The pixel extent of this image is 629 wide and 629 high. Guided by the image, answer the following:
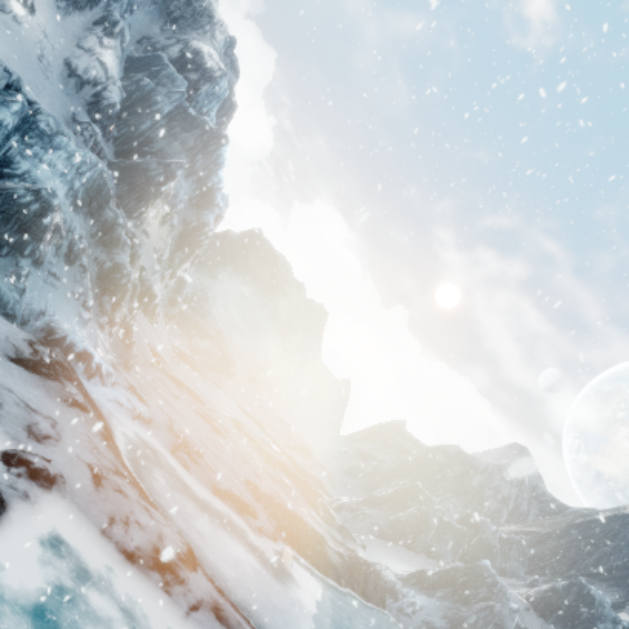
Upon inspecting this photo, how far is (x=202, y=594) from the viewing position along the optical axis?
900 centimetres

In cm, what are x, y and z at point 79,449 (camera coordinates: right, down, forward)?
(-461, 273, 991)

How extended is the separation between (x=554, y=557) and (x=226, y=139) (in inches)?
1893

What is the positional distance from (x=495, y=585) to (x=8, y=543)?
31072 millimetres

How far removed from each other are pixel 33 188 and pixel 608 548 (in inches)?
2169

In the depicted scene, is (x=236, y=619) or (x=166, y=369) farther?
(x=166, y=369)

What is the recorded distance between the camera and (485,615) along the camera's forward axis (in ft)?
87.6

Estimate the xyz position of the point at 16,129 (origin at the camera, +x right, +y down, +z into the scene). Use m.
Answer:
(-9.81, -5.99, 17.86)

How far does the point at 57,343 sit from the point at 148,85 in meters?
25.2

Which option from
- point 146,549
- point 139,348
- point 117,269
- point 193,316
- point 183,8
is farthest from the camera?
point 193,316

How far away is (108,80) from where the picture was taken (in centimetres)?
3190

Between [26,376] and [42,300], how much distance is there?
5.31 m

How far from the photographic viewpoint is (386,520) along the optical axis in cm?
4099

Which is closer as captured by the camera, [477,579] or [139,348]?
[139,348]

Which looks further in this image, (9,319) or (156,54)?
(156,54)

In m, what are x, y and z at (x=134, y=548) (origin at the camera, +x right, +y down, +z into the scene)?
(-3.15, 4.17, 8.62)

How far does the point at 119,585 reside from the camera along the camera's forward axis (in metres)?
7.80

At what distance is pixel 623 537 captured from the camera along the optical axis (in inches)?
1818

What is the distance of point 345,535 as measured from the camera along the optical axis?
33081 mm

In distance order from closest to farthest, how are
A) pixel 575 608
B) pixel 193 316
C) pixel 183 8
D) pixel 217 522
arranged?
1. pixel 217 522
2. pixel 575 608
3. pixel 183 8
4. pixel 193 316

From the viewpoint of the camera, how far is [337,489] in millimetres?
64611

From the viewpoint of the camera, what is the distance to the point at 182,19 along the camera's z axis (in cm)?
4087

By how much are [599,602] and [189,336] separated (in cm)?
5343
